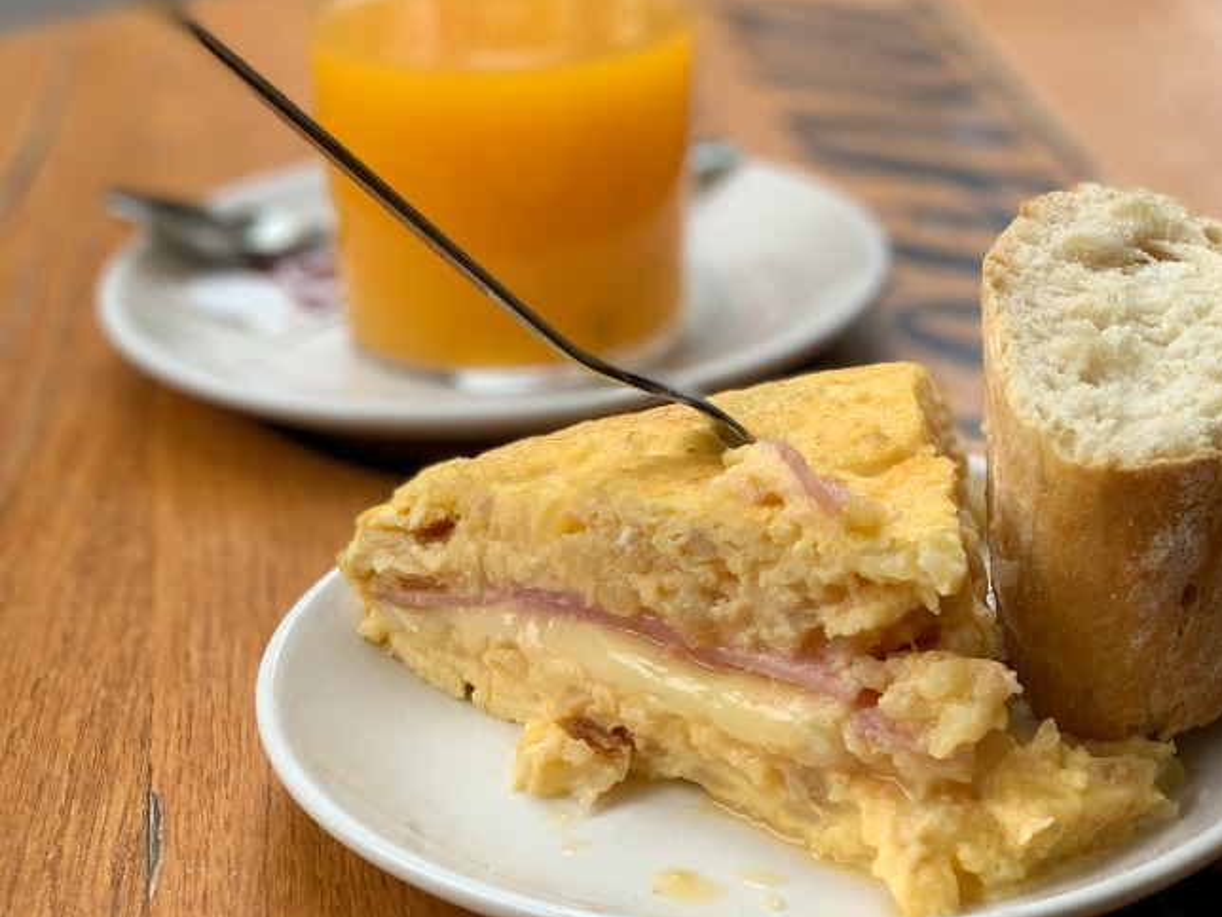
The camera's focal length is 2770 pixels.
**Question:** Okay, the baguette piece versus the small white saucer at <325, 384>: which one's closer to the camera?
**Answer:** the baguette piece

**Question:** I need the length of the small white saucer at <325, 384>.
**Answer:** 6.3 inches

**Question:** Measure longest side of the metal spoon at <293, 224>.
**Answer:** 5.5 inches

